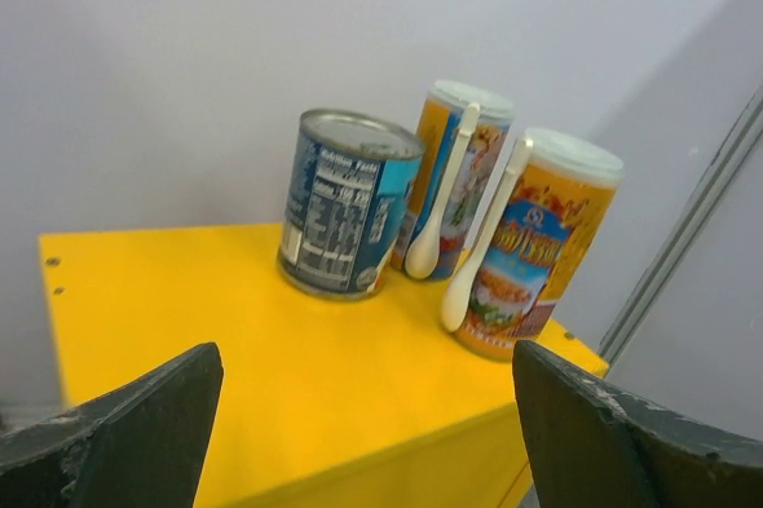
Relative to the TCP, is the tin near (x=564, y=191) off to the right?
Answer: Yes.
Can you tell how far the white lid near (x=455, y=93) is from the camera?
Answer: Roughly 14 inches.
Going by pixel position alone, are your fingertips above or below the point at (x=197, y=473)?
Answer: Above.
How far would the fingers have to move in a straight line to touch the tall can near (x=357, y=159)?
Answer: Roughly 7 inches.
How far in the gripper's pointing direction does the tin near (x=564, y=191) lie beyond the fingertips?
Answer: Roughly 5 inches.
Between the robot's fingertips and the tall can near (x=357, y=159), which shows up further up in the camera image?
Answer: The tall can near (x=357, y=159).
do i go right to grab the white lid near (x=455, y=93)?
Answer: Yes.
